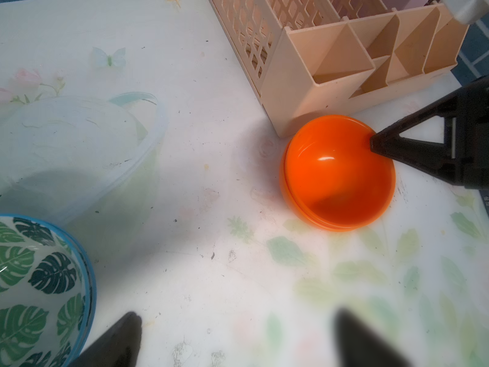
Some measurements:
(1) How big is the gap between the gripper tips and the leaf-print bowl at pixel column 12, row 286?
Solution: Around 20.6 centimeters
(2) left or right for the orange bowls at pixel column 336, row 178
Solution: Right
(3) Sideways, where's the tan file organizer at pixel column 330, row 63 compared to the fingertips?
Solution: Right: 11.0 centimeters
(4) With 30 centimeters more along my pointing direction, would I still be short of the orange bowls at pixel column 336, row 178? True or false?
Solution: False
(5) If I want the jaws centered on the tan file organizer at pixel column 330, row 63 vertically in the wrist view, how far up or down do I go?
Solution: Up: 10.6 centimeters
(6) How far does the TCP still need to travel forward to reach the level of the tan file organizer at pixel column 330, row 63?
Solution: Around 21.8 centimeters
